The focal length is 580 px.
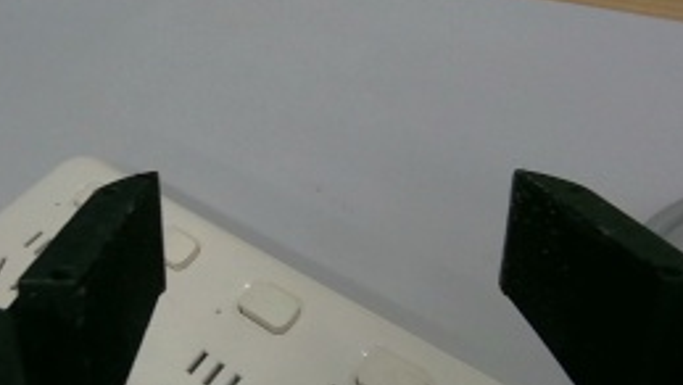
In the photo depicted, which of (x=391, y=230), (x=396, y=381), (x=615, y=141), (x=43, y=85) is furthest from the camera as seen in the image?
(x=43, y=85)

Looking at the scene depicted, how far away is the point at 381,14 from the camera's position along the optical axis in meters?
0.33

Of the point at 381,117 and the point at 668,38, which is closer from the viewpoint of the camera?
the point at 381,117

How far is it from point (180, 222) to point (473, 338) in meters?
0.10

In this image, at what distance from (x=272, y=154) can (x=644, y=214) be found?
0.15 meters

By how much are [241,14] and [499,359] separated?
0.25 metres

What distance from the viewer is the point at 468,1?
32.6cm

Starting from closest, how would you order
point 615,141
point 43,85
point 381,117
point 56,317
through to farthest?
point 56,317 → point 615,141 → point 381,117 → point 43,85

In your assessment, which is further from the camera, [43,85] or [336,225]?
[43,85]

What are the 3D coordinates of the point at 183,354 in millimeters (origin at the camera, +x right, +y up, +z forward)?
(-45, -46, 162)

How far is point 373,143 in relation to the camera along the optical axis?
0.26 meters

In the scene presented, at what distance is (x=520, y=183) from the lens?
0.345ft

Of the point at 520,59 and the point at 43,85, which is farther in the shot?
the point at 43,85

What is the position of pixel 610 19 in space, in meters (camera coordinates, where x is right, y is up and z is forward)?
(0.136, 0.088, 0.303)

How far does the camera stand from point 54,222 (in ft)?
0.66

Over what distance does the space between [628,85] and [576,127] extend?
0.04 meters

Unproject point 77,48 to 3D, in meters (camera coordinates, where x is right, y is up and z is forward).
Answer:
(-0.161, 0.088, 0.333)

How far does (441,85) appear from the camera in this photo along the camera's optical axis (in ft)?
0.92

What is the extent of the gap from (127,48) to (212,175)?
0.13 metres

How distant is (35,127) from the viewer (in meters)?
0.28

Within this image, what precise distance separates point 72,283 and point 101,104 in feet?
0.83

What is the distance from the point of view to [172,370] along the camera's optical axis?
0.16 meters

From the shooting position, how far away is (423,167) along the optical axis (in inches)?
9.60
